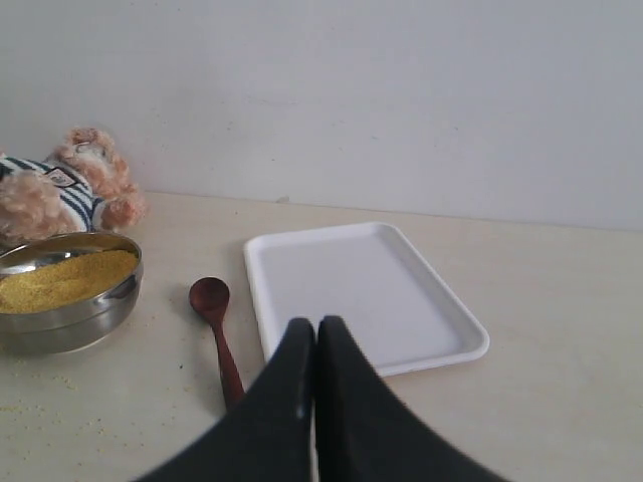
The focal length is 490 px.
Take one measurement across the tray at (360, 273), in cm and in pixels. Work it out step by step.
Physical size ~ 20.1 cm
Opposite edges: (256, 313), (451, 290)
Size in the image = sqrt((451 - 256)**2 + (313 - 290)**2) = 196 px
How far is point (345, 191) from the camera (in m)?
0.712
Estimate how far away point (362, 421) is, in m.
0.074
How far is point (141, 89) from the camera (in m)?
0.707
